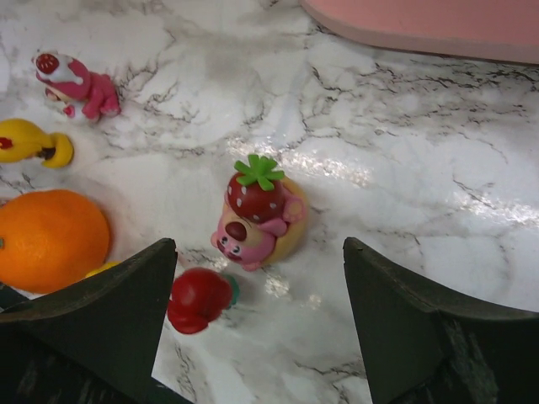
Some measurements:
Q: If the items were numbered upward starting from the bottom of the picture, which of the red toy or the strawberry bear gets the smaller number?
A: the red toy
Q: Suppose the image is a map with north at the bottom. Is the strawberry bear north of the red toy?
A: no
